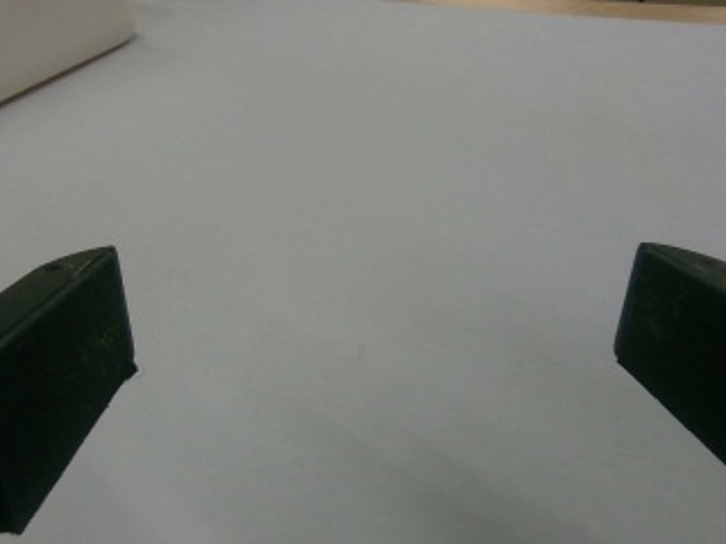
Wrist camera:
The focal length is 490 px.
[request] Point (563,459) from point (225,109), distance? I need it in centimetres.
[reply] 27.7 centimetres
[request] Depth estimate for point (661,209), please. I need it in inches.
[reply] 8.1 inches
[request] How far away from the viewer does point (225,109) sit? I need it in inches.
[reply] 12.4 inches
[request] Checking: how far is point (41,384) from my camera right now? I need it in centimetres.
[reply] 6.4 centimetres
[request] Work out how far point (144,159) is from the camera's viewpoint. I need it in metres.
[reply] 0.278 metres
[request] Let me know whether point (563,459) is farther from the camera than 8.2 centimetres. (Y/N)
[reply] Y
